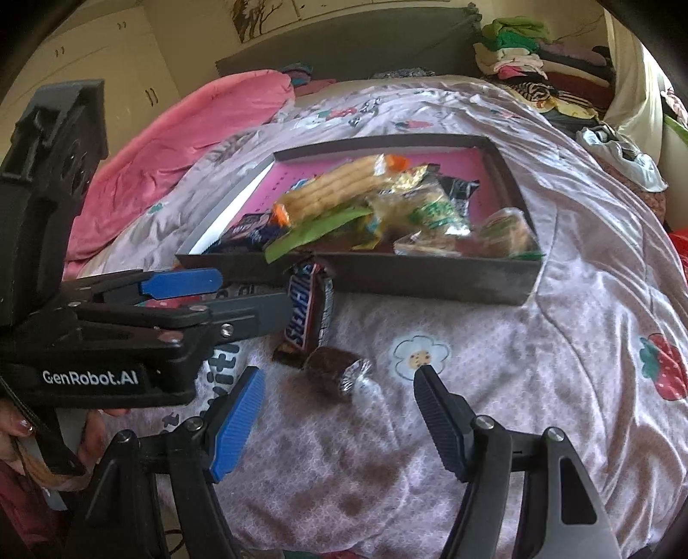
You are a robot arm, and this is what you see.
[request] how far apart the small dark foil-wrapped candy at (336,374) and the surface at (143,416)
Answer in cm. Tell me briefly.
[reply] That's roughly 17.2 cm.
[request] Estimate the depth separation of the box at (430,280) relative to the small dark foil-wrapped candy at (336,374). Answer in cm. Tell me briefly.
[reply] by 2.4 cm
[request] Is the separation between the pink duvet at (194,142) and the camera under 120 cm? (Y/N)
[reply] Y
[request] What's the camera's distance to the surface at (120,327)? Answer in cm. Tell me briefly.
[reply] Depth: 6.0 cm.
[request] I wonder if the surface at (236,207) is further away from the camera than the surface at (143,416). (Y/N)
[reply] Y
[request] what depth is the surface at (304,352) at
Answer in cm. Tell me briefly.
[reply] The camera is 16.2 cm from the surface at (304,352).
